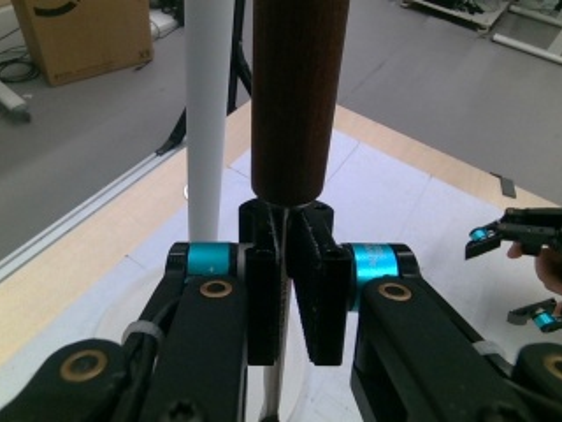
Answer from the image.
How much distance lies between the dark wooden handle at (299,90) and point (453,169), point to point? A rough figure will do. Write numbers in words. sixty-seven centimetres
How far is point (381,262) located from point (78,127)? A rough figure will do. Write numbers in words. one hundred sixty-six centimetres
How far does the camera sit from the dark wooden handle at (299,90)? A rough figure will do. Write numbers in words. eight centimetres
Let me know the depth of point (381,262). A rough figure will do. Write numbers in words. eight centimetres
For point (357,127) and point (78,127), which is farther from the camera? point (78,127)
